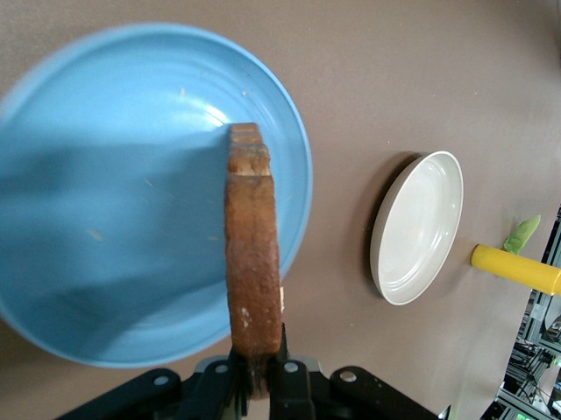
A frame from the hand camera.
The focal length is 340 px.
(1) Which one is less deep in the scene, pixel 532,164 or pixel 367,276?
Solution: Pixel 367,276.
(2) Depth reading at pixel 248,300?
Solution: About 4.8 in.
(3) what is distance of pixel 344,118 to the camera
Solution: About 12.5 in.
(4) Is it pixel 436,218 or pixel 233,390 that's farther from the camera?
Solution: Pixel 436,218.
